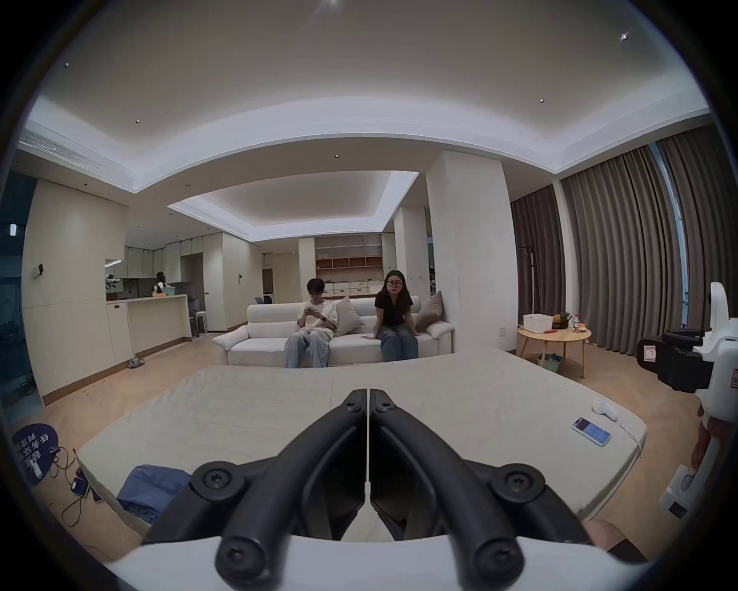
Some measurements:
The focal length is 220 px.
From the camera, how far is point x=509, y=280? About 208 centimetres from the camera.
How much distance separates the camera from point x=223, y=413? 67 centimetres.
Give me the depth of point x=331, y=211. It's about 484 centimetres away.
Point x=511, y=332 is it farther from camera than point x=372, y=216? No
How far apart are point x=331, y=211 and point x=509, y=280 in real space, point to point? Just about 410 centimetres.
